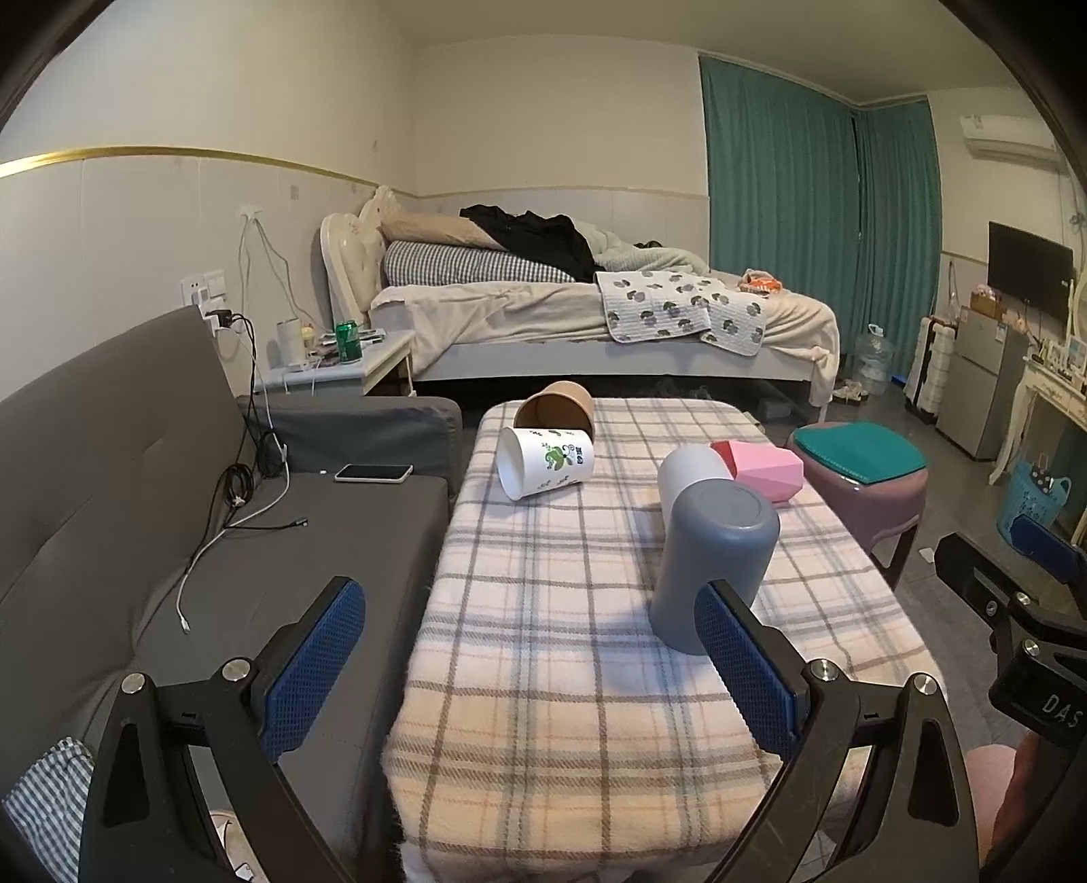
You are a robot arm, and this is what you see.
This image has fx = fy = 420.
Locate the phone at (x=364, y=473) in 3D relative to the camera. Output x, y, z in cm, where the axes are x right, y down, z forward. -34.7, 1.9, 84.7
